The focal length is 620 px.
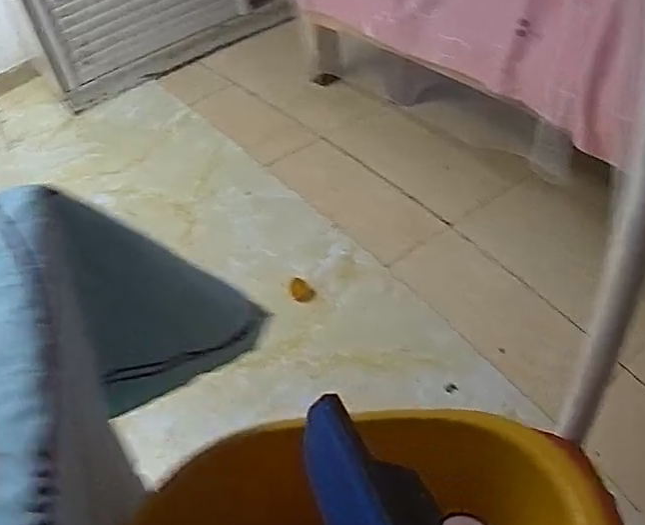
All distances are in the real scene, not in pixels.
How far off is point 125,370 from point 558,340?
0.922 meters

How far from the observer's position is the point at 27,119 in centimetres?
206.8

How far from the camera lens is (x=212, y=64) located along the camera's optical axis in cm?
212.3

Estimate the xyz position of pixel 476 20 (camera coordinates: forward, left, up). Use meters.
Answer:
(1.221, -0.356, 0.501)

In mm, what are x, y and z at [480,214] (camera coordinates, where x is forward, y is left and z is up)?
(1362, -364, 105)

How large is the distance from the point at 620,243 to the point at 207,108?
5.438ft

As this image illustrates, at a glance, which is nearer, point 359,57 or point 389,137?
point 389,137

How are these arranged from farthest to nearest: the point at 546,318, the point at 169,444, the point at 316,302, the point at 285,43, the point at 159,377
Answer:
1. the point at 285,43
2. the point at 316,302
3. the point at 546,318
4. the point at 169,444
5. the point at 159,377

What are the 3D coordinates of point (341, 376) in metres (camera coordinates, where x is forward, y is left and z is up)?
(1.102, -0.040, -0.203)

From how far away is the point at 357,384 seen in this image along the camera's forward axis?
108.8 centimetres

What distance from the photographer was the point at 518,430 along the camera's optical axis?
0.916 ft

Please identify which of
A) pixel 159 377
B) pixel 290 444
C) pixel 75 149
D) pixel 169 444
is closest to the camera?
pixel 290 444

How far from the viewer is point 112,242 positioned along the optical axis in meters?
0.340

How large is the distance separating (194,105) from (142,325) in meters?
1.660

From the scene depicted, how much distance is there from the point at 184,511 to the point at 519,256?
3.611ft

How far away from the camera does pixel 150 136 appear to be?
181.7 cm

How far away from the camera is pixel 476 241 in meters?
1.304

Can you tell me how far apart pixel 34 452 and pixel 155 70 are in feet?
7.004

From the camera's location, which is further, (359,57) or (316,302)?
(359,57)

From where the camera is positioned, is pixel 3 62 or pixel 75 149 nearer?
pixel 75 149

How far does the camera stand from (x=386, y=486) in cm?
9.5

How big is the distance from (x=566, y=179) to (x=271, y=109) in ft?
3.106

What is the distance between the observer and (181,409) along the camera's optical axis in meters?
1.086
